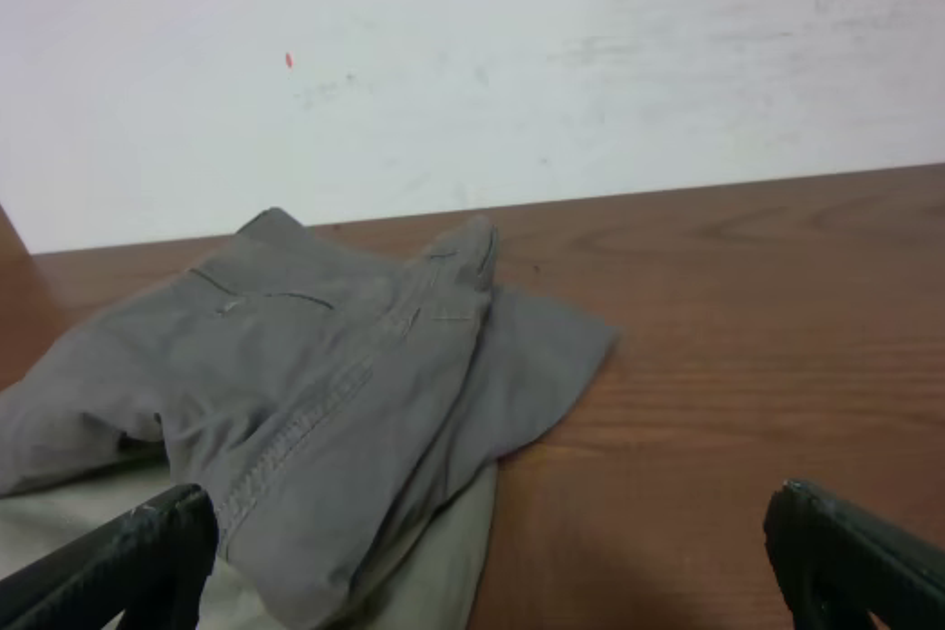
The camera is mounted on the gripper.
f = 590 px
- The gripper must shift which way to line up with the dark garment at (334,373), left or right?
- Left
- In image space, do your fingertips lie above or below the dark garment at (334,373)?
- Below
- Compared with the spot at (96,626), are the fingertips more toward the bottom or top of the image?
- Top
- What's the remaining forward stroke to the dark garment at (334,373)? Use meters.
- 0.155 m
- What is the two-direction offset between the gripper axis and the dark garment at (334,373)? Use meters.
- Left 0.072 m, down 0.074 m
